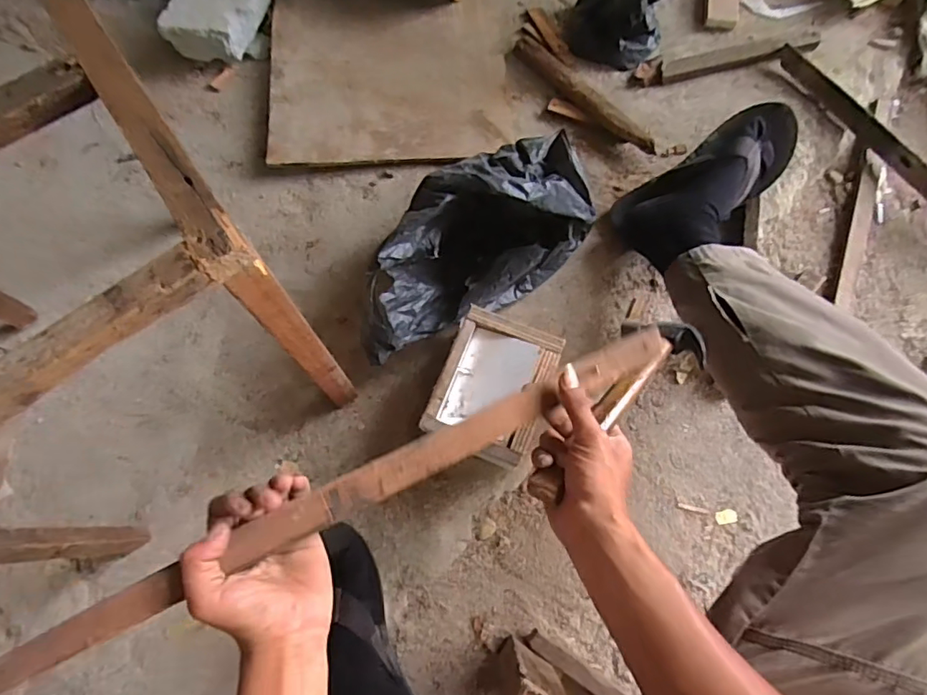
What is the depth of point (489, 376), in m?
0.627
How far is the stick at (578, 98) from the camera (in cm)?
85.6
